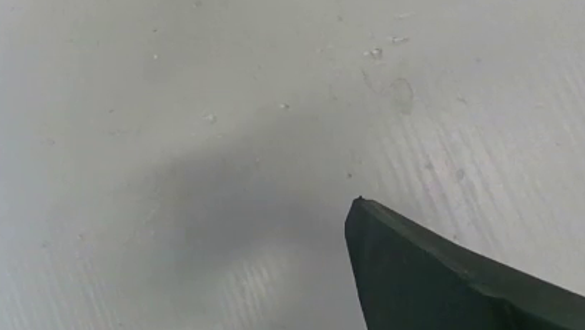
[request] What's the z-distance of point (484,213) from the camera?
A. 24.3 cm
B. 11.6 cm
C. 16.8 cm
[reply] A.
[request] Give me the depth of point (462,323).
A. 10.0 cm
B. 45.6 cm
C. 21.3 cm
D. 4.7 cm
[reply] A.
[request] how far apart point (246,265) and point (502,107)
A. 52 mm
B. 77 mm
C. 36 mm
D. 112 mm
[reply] D.
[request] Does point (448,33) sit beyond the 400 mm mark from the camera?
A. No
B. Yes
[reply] A.
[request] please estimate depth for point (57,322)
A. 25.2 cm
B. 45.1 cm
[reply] A.
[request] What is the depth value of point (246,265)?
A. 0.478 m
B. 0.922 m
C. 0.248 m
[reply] C.
